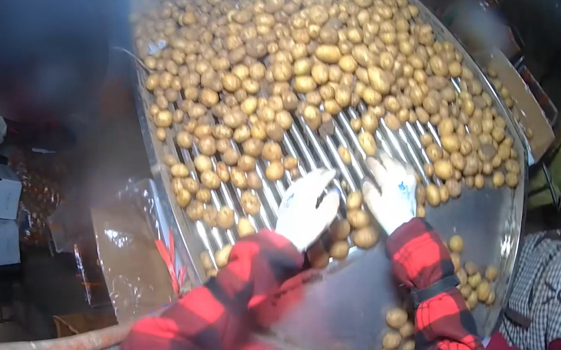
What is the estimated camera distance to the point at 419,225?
1.173 ft

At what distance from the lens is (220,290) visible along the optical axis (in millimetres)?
319

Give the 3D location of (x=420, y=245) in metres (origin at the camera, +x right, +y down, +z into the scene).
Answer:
(0.215, 0.105, 0.337)

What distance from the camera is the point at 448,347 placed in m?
0.219

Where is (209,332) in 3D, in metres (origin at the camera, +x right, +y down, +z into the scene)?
(-0.090, 0.203, 0.275)

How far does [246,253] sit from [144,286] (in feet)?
1.700

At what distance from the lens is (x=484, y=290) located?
1.413ft

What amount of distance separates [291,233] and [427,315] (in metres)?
0.247

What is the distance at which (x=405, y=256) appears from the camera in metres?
0.346

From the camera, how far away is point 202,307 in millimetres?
299

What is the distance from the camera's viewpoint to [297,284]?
0.534 metres

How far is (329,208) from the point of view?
398 millimetres

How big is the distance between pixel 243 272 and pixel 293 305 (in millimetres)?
267

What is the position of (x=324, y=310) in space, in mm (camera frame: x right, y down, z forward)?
(102, 308, 515)

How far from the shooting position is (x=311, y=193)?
405 mm

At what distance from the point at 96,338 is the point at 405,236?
0.463 meters

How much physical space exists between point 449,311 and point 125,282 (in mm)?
774

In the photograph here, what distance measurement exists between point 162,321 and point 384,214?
37.8 cm
